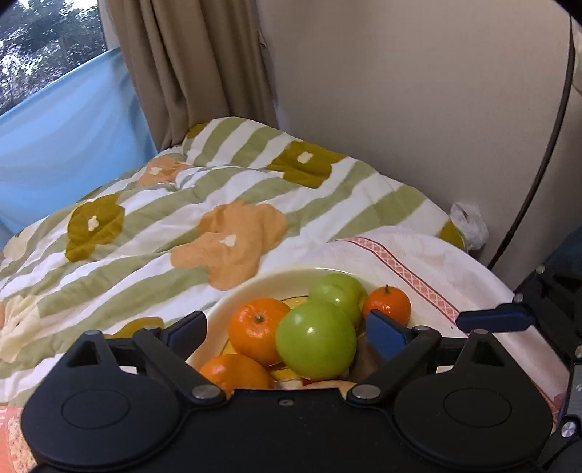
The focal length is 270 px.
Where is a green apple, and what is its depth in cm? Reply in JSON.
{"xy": [316, 342], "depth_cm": 16.6}
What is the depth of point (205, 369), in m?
0.177
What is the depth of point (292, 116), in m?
1.205
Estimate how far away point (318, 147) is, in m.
0.825
